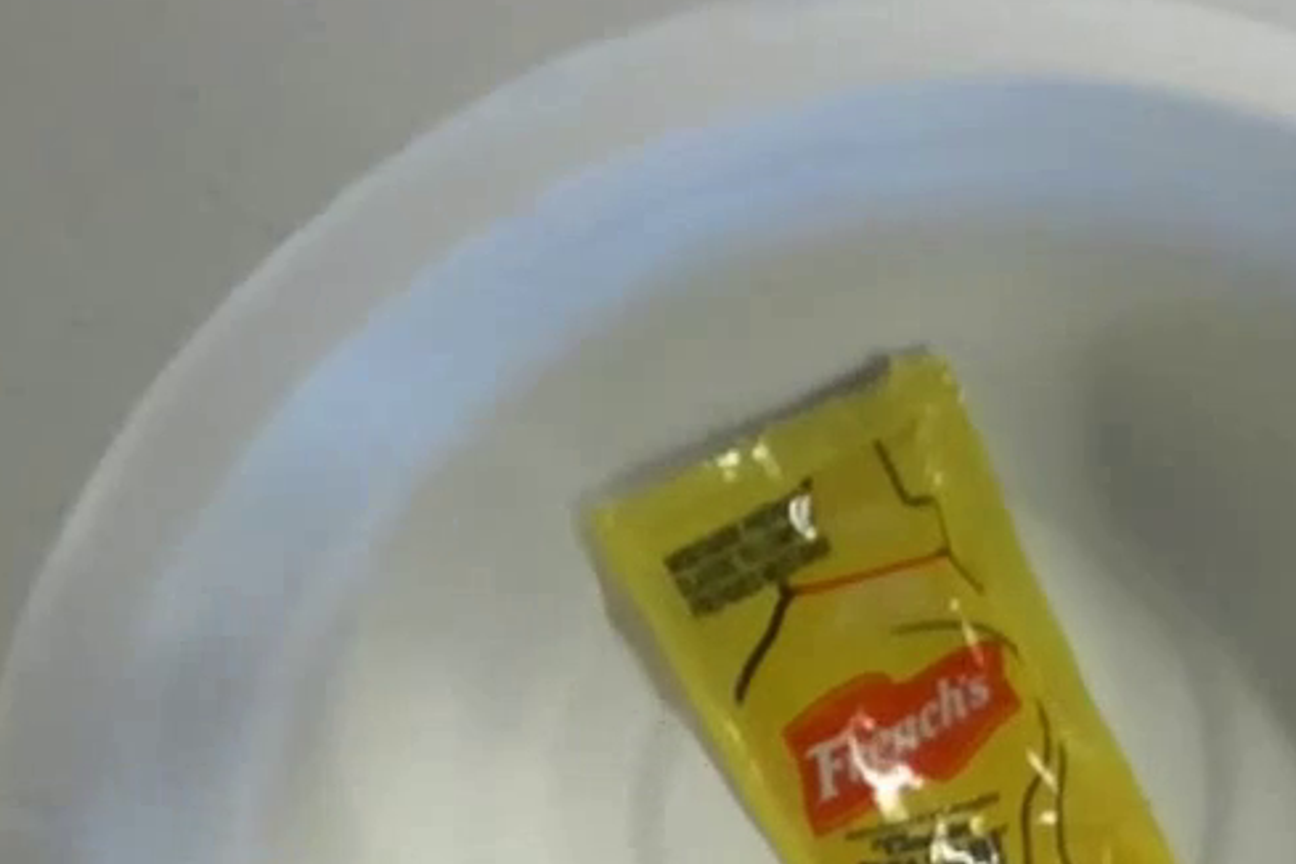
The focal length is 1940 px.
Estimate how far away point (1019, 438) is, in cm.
20.0
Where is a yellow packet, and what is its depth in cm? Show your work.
Location: (820, 576)
Endpoints: (758, 825), (1078, 670)
Span in pixels = √((1078 − 758)² + (825 − 670)²) = 356 px
Physical span ≈ 3.7 cm
Distance from the camera = focal length × physical span ÷ span in pixels = 1940 × 3.7 ÷ 356 = 20.2 cm
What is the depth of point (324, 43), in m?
0.178
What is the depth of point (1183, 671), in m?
0.209
